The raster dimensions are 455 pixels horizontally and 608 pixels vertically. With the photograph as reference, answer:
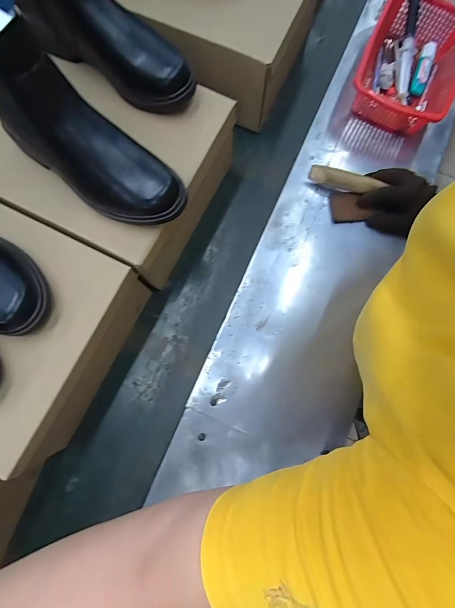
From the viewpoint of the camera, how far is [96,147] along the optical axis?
313mm

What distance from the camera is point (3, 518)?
37.8cm

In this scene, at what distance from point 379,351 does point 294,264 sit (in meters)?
0.250

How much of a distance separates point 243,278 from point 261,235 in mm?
77

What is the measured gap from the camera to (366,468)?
0.513 feet

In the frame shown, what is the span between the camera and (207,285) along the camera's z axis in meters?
0.499

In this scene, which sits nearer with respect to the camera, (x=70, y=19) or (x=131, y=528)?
(x=131, y=528)

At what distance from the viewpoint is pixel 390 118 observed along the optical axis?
0.493 meters

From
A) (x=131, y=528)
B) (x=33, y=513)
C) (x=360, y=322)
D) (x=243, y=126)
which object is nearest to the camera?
(x=131, y=528)

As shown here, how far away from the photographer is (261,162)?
1.700 ft

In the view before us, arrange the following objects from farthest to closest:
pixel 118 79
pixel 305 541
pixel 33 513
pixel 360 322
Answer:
pixel 33 513, pixel 118 79, pixel 360 322, pixel 305 541

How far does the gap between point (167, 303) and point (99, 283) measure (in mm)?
141

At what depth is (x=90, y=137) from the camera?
12.20 inches

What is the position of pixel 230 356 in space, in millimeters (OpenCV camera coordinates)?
(4, 76, 460)

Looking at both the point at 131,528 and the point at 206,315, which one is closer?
the point at 131,528

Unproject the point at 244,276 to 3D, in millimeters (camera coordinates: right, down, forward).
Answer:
(26, -43, 482)

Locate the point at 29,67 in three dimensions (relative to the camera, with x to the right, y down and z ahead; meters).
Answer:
(-0.165, -0.198, 0.260)

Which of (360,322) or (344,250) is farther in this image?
(344,250)

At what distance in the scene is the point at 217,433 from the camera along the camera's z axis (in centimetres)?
44.6

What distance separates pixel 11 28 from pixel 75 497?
0.517 meters

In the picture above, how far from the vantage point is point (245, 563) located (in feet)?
0.564

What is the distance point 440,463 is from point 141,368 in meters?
0.412

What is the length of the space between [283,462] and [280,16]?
79.6cm
